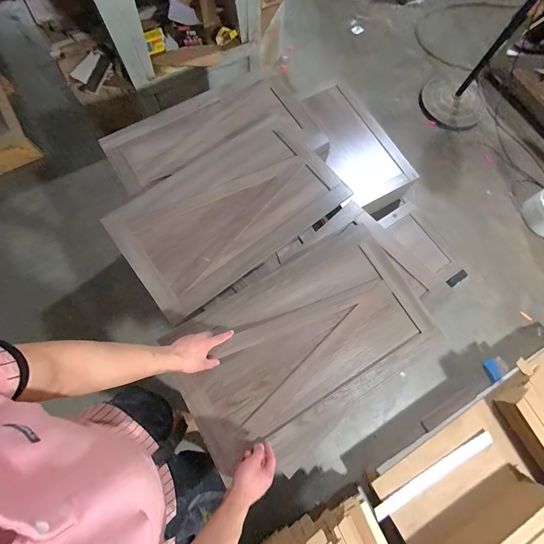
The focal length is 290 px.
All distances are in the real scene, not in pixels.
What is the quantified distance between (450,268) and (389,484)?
95.2 centimetres

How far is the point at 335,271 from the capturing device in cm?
80.3

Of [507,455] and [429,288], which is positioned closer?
[429,288]

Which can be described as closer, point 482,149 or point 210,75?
point 210,75

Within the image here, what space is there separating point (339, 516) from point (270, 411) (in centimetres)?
72.0

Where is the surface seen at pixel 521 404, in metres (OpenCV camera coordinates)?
(1.033, 0.549, 1.192)

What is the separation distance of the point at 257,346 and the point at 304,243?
12.76 inches

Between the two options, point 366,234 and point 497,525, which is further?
point 497,525

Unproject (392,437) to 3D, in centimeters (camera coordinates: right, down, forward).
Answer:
(59.4, 81.5, 142.0)

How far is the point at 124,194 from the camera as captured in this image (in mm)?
893

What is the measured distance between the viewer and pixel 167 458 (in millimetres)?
613

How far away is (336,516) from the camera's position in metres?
1.086

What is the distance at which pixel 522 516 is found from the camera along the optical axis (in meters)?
1.055

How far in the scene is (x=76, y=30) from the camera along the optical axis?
1.453m

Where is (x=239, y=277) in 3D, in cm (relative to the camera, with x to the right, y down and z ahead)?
(-9.2, 1.5, 81.9)

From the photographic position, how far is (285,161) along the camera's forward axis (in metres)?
0.952

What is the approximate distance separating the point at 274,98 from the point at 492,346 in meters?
1.598

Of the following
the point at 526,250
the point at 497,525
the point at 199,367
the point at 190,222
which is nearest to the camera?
the point at 199,367

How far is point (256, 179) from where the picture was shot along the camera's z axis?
0.930m

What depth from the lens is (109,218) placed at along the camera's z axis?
2.824 feet

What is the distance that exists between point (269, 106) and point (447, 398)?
156.1cm

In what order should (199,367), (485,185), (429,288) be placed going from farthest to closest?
(485,185) → (429,288) → (199,367)

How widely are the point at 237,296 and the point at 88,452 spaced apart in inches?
19.01
